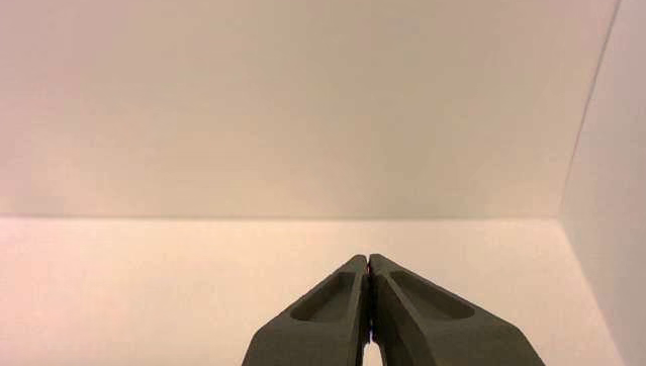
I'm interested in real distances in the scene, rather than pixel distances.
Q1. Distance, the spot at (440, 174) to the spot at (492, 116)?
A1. 10.8 centimetres

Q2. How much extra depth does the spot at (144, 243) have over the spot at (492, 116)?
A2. 11.9 centimetres

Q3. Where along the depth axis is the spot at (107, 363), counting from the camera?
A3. 51.5 centimetres

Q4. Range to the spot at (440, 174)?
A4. 61.5 centimetres

